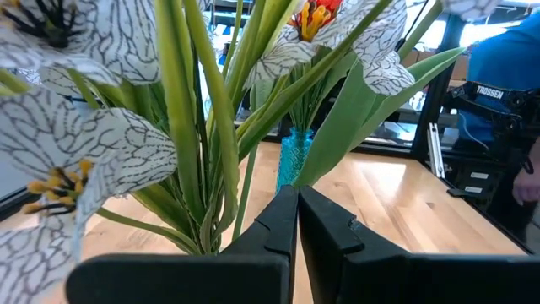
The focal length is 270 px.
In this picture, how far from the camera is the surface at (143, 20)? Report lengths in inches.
Somewhere near 2.9 in.

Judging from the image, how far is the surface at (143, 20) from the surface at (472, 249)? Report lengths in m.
0.480 m

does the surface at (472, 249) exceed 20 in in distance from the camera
No.

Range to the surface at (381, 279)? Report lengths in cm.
Close to 4.5 cm.

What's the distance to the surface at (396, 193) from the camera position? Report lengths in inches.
The camera is 21.1 in from the surface at (396, 193).

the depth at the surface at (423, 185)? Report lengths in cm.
Maybe 60.3 cm.

